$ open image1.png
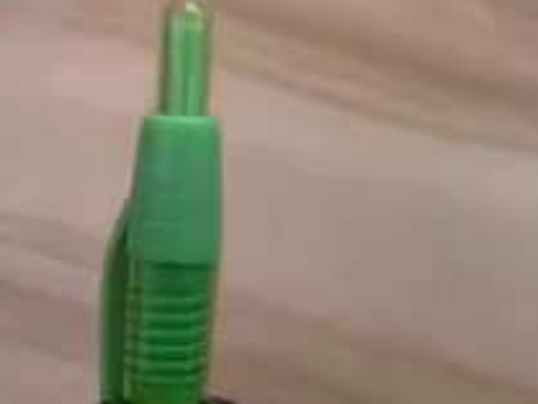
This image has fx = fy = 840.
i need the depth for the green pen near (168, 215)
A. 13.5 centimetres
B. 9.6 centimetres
B

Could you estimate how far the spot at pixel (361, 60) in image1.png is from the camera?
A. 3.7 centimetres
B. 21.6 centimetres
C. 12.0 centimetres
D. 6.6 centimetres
B

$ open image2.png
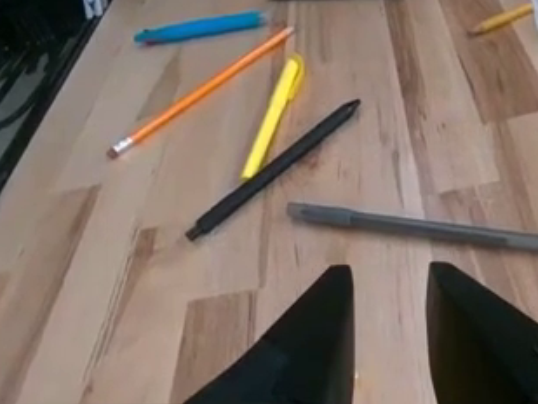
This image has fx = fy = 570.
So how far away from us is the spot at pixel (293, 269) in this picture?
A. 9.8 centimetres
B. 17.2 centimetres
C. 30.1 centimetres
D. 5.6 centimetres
C

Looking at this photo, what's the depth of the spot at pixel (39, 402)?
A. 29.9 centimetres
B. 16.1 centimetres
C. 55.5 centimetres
A

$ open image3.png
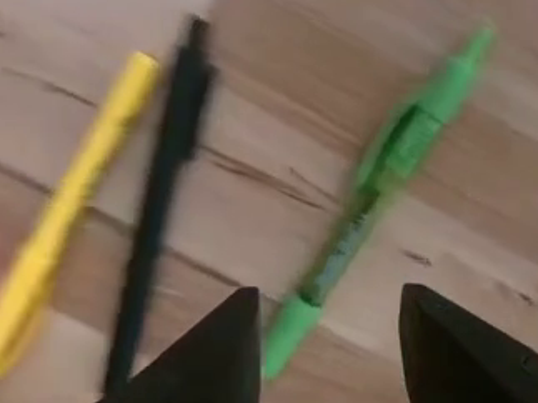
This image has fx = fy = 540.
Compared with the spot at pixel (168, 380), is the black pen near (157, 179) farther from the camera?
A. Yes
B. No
A

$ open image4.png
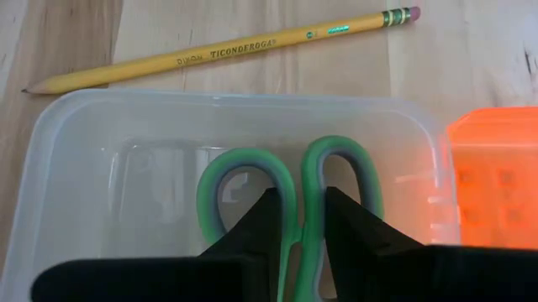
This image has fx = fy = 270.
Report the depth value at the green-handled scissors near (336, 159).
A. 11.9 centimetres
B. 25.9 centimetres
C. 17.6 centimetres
A

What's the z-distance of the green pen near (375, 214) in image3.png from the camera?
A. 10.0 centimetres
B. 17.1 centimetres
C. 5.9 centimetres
B

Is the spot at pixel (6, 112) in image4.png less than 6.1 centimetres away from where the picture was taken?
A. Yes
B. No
B

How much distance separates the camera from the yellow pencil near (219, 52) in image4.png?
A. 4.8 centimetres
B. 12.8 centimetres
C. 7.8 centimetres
B

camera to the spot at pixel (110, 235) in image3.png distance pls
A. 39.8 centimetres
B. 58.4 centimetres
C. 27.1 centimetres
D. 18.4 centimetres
D

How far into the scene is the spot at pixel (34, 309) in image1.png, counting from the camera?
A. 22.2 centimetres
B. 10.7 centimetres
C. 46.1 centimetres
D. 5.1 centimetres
A

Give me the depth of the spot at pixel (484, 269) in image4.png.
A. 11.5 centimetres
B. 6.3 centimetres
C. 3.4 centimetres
C

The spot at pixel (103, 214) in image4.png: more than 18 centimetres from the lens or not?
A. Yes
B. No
B

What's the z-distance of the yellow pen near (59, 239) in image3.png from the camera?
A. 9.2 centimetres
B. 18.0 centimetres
B

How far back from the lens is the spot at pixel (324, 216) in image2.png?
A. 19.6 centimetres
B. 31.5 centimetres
B

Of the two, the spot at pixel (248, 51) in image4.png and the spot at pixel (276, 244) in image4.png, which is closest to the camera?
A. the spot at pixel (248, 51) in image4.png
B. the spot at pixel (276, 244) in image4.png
B

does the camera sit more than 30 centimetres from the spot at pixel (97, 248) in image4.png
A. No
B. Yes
A

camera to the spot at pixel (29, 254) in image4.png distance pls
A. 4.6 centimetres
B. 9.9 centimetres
B

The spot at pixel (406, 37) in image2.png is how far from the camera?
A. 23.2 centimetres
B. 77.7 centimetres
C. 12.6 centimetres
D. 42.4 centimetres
D

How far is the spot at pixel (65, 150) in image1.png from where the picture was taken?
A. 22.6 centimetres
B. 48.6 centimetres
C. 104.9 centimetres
A

